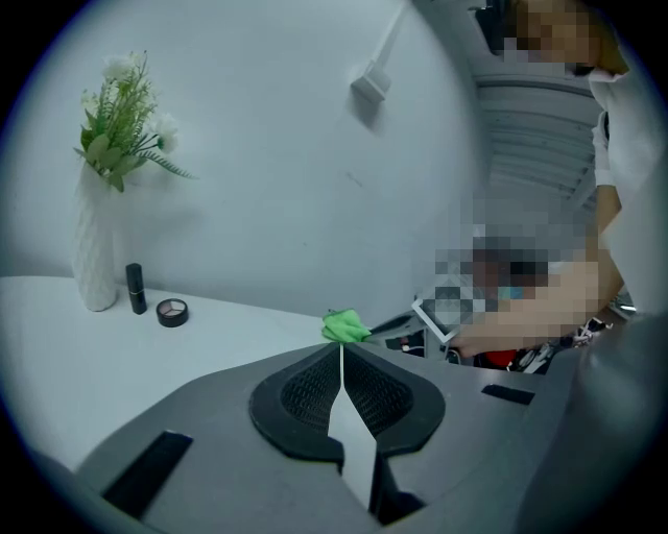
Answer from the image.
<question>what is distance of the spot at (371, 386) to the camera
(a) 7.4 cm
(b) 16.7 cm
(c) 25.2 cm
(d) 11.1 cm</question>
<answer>a</answer>
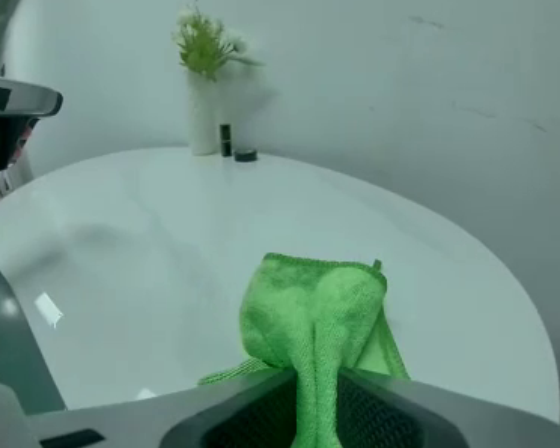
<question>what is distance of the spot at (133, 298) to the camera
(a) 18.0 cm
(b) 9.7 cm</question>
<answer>a</answer>
